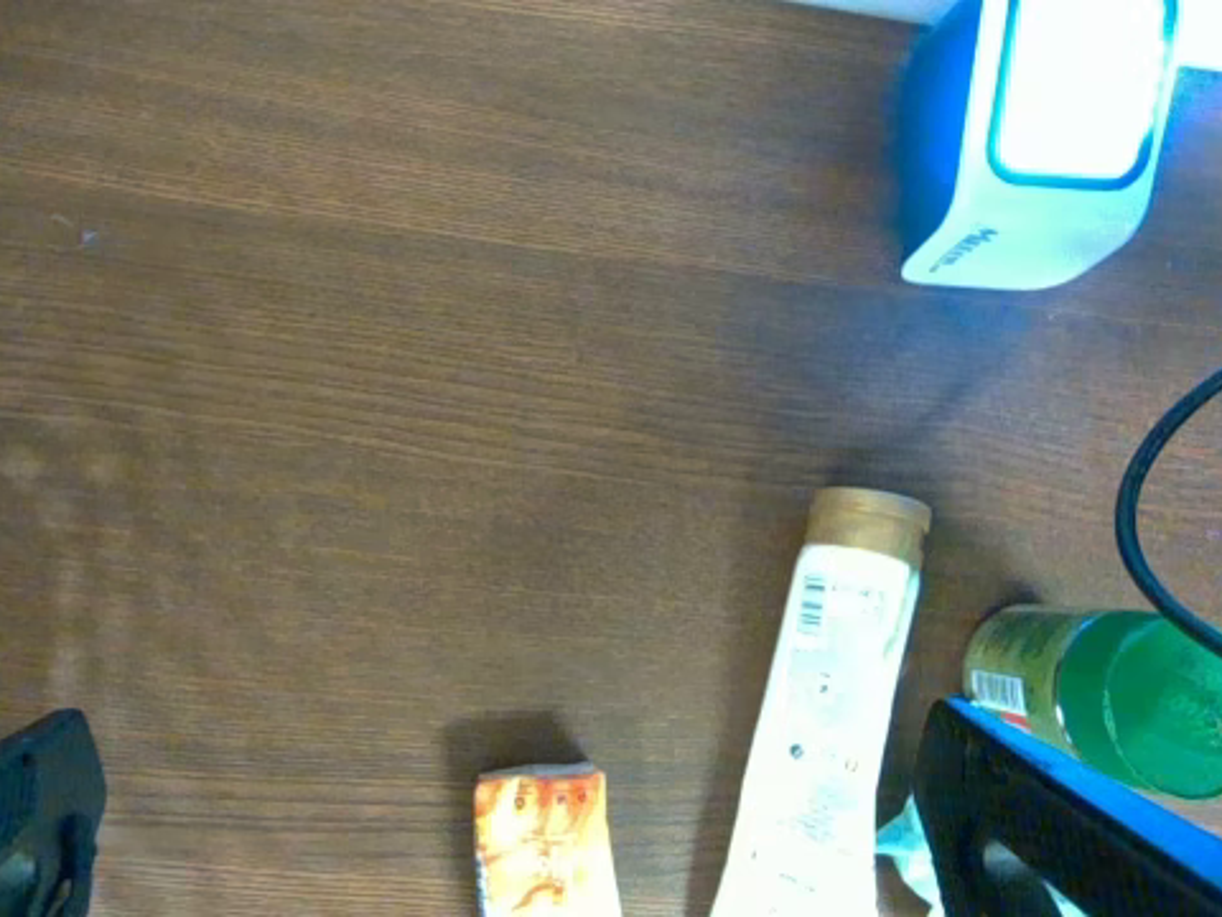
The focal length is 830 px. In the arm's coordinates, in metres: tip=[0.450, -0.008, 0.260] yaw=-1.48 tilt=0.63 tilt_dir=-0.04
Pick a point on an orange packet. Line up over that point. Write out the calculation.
Orange packet: pixel (538, 803)
Going straight down, the gripper lands at: (449, 638)
Offset right in the image ≈ 0.036 m
Offset up in the image ≈ -0.064 m
Image right, in the arm's axes = (cos(yaw), sin(yaw)) = (cos(-1.48), sin(-1.48)) = (0.091, -0.996)
Image up, in the arm's axes = (-sin(yaw), cos(yaw)) = (0.996, 0.091)
Move = offset right * image right + offset up * image up = 0.036 * (0.091, -0.996) + (-0.064) * (0.996, 0.091) = (-0.060, -0.042) m
Goal = tip + move = (0.450, -0.008) + (-0.060, -0.042) = (0.390, -0.050) m
Distance to move = sqrt((-0.060)^2 + (-0.042)^2) = 0.073 m
Already lined up (within 0.02 m)? 0.073 >= 0.02, so no
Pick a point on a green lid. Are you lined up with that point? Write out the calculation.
Green lid: pixel (1164, 711)
Going straight down, the gripper lands at: (449, 638)
Offset right in the image ≈ 0.260 m
Offset up in the image ≈ -0.022 m
Image right, in the arm's axes = (cos(yaw), sin(yaw)) = (cos(-1.48), sin(-1.48)) = (0.091, -0.996)
Image up, in the arm's axes = (-sin(yaw), cos(yaw)) = (0.996, 0.091)
Move = offset right * image right + offset up * image up = 0.260 * (0.091, -0.996) + (-0.022) * (0.996, 0.091) = (0.002, -0.261) m
Goal = tip + move = (0.450, -0.008) + (0.002, -0.261) = (0.452, -0.269) m
Distance to move = sqrt(0.002^2 + (-0.261)^2) = 0.261 m
Lined up (within 0.02 m)? 0.261 >= 0.02, so no
